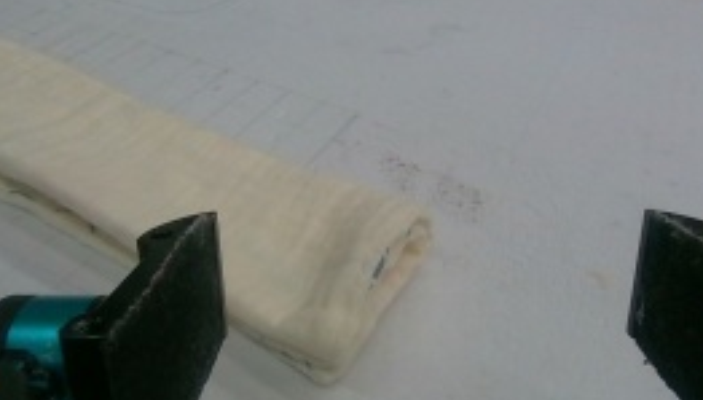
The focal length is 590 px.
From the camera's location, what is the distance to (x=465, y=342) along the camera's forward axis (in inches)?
7.44

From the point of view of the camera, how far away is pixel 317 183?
0.715 feet

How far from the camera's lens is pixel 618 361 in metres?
0.184

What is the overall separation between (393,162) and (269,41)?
0.126 metres

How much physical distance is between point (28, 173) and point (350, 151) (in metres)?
0.127

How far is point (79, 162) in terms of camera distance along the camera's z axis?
0.219m

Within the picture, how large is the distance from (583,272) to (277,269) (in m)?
0.112

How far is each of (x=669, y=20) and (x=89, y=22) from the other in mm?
361

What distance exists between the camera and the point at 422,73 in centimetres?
31.5

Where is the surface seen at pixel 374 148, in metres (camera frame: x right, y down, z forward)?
(0.010, -0.023, 0.264)

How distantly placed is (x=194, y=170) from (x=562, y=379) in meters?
0.149

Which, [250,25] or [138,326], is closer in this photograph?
[138,326]

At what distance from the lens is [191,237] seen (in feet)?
0.316

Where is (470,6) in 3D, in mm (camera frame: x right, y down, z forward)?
(77, -125, 380)

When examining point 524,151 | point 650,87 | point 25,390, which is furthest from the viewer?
point 650,87

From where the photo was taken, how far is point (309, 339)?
165mm

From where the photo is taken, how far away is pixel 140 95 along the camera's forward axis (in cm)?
29.2

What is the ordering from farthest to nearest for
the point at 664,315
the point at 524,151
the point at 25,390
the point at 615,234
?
the point at 524,151 > the point at 615,234 > the point at 664,315 > the point at 25,390

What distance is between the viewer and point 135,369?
75 millimetres

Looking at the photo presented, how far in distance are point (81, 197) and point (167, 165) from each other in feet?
0.110

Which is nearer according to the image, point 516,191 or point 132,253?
point 132,253

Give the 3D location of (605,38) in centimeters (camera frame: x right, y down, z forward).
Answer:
(15.4, -9.8, 35.4)

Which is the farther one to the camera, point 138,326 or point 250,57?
point 250,57
